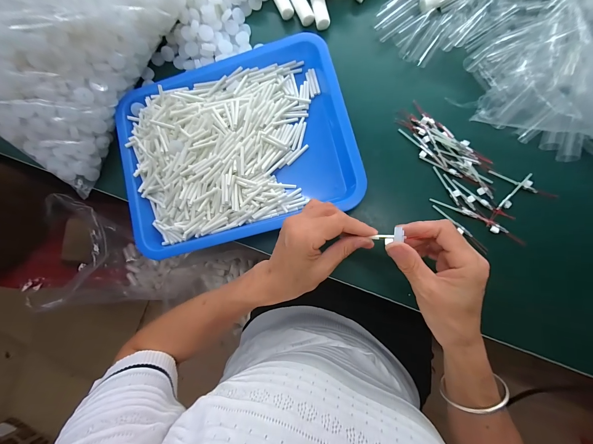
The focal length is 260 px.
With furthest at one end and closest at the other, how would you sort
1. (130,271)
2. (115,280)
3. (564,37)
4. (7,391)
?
1. (7,391)
2. (130,271)
3. (115,280)
4. (564,37)

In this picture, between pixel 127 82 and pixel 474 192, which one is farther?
pixel 127 82

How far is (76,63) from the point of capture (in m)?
0.335

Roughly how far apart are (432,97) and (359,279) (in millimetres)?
274

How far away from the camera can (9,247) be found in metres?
0.660

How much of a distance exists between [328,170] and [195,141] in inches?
7.62

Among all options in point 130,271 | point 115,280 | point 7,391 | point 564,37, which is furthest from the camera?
point 7,391

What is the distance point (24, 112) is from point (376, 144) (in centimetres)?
46.8

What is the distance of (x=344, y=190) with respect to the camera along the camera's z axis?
358 millimetres

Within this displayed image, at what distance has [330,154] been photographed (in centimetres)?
36.7

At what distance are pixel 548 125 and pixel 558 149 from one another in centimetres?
3.2

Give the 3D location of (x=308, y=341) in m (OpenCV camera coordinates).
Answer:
(0.017, 0.180, 0.385)

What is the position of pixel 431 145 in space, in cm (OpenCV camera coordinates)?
(18.3, -10.3, 34.4)

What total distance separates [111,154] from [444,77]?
52.0 centimetres

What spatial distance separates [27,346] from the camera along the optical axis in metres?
1.292

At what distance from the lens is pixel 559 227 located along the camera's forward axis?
37.4cm

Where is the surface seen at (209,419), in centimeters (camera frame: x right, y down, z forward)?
(-7.4, 16.9, 21.8)

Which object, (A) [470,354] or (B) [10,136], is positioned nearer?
(A) [470,354]

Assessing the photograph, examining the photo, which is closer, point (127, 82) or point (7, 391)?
point (127, 82)

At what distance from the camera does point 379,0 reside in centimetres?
38.2

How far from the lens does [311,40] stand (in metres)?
0.355

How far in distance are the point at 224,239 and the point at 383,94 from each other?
312 mm

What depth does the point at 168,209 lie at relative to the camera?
37.1 centimetres
